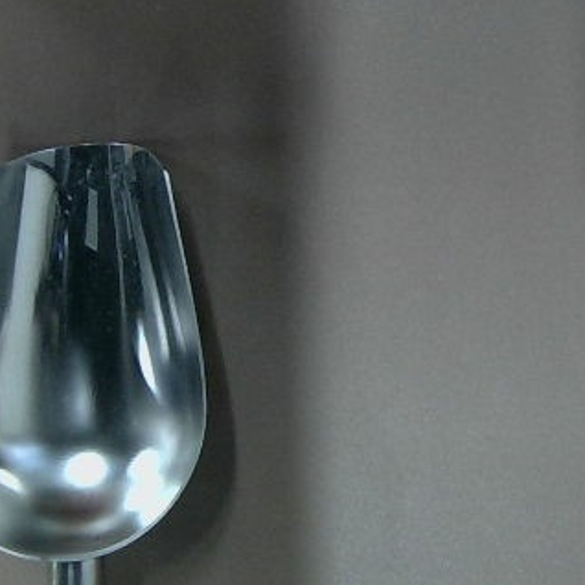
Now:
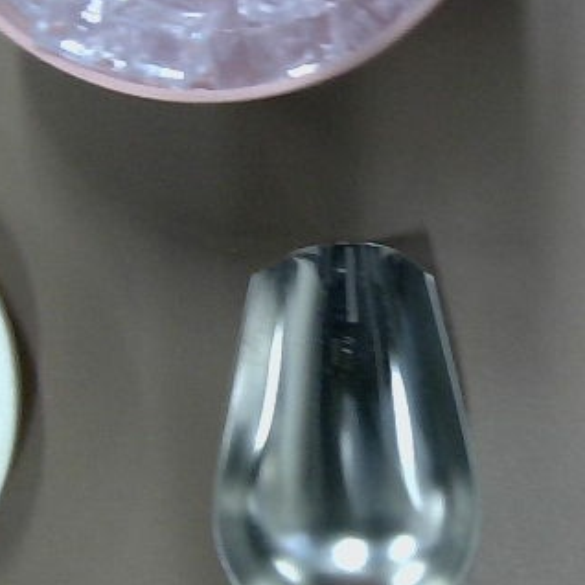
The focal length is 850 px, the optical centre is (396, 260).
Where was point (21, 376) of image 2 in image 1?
out of view
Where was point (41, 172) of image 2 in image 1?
out of view
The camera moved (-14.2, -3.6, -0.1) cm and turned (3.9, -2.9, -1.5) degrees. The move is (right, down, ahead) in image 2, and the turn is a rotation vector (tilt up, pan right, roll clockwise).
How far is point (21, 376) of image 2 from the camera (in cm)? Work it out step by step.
In image 1: out of view, so can't triangulate
Depth: about 35.3 cm
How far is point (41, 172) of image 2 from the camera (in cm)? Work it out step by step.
In image 1: out of view, so can't triangulate
Depth: about 35.2 cm
